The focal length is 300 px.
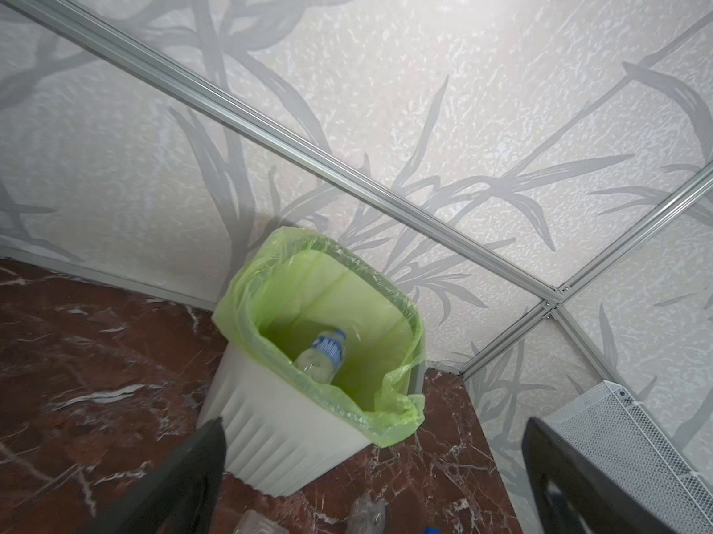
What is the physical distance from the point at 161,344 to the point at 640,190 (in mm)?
1048

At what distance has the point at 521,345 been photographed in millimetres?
913

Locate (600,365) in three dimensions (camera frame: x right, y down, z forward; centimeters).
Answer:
(60.4, 22.8, 70.4)

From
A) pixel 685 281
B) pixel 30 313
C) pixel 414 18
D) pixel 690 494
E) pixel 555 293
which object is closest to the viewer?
pixel 414 18

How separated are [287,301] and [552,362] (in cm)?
76.7

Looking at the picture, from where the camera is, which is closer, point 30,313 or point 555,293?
point 30,313

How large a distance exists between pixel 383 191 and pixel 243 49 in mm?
291

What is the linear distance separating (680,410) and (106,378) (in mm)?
1061

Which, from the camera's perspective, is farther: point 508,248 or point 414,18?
point 508,248

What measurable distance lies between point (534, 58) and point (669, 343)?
2.098ft

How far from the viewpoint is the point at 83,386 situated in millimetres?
463

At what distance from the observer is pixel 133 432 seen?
1.501 ft

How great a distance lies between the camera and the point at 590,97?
510 mm

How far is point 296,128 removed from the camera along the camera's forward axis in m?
0.49

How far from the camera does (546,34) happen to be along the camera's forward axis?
444mm

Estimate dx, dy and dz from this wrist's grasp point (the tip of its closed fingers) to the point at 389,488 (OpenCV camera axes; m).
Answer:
(0.063, 0.369, 0.511)

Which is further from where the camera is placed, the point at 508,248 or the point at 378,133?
the point at 508,248

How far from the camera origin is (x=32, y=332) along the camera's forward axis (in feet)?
1.56

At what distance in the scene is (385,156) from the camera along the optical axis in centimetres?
53.5

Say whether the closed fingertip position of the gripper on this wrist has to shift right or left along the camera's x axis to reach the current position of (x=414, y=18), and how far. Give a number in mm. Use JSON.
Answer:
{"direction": "right", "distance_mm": 78}

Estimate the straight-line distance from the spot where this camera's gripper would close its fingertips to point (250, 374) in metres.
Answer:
0.28

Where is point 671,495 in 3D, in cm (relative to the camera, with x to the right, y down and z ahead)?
(62.0, 42.0, 55.0)

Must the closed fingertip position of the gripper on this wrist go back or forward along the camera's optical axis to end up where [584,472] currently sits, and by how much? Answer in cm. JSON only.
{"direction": "back", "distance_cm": 2.7}

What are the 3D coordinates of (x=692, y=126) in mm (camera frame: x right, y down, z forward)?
(680, -266, 564)

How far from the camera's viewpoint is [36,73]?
15.90 inches

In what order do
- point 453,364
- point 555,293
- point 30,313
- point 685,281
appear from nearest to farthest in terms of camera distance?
1. point 30,313
2. point 685,281
3. point 555,293
4. point 453,364

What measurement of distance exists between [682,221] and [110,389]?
1.18 metres
